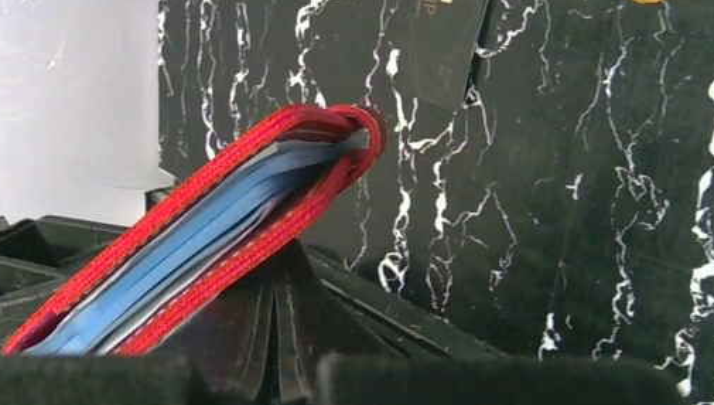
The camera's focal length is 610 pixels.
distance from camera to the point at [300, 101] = 21.5 in
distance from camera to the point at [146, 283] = 4.3 in
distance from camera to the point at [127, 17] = 26.2 in
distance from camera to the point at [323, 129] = 4.7 in
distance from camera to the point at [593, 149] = 15.0 in
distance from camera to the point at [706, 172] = 13.6 in
